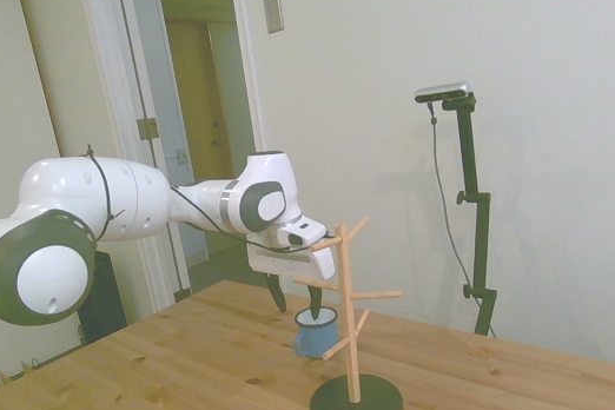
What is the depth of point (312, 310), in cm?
93.7
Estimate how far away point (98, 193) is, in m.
0.544
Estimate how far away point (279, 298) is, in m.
0.986
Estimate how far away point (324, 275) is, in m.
0.868
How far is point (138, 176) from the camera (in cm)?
58.8
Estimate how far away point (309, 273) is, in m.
0.892
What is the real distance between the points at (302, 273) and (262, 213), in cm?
17.9
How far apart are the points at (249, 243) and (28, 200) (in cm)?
49.4
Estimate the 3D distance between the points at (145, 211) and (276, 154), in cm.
31.1
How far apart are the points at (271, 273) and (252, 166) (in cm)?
25.4
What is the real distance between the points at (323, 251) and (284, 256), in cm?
9.2
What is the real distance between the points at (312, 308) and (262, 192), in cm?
28.3
